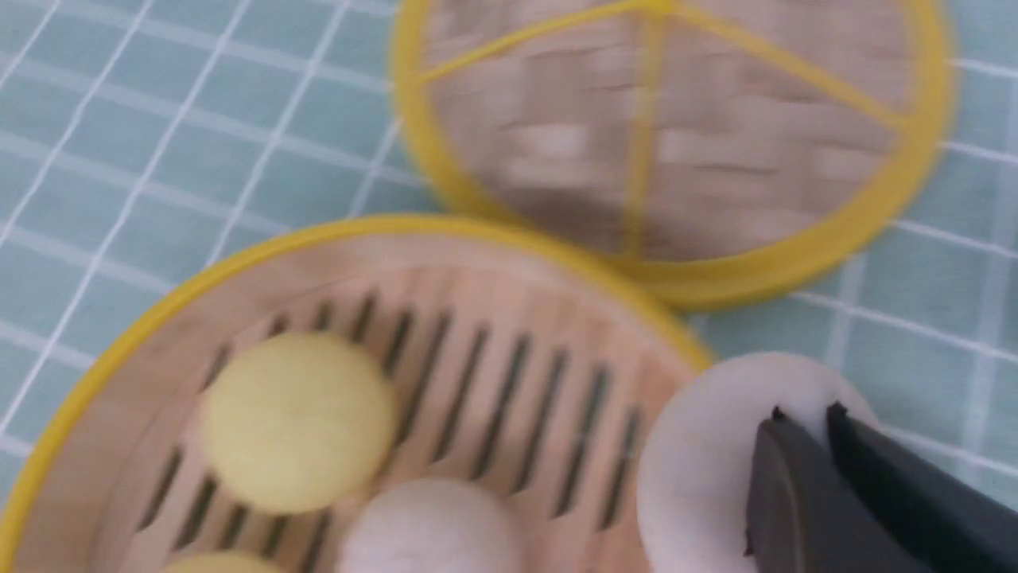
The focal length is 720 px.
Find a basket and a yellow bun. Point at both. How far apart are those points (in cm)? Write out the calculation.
Basket: at (535, 356), depth ≈ 24.9 cm
Yellow bun: at (298, 411), depth ≈ 21.1 cm
Difference in the image plane ≈ 7.1 cm
Depth difference = 24.9 - 21.1 = 3.8 cm
Straight-line distance = √(difference in the image plane² + depth difference²) = √(7.1² + 3.8²) = 8.1 cm
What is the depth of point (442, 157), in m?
0.283
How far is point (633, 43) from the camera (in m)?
0.285
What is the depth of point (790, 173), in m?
0.259
